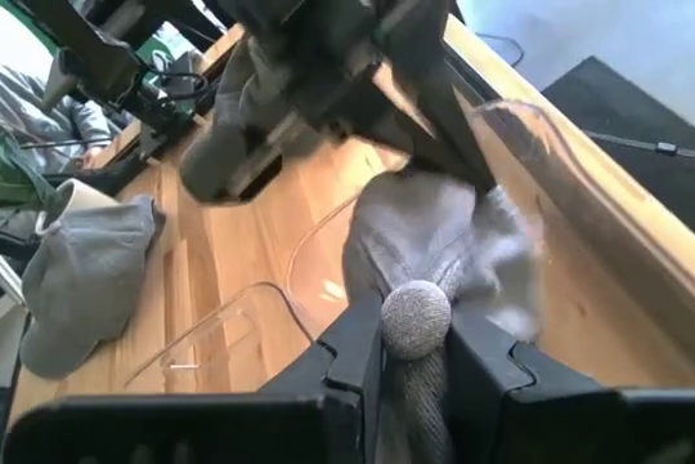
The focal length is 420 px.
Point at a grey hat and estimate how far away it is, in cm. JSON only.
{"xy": [83, 277], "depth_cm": 47.0}
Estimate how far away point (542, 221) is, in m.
0.293
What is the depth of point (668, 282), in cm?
23.0
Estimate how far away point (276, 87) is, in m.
0.167
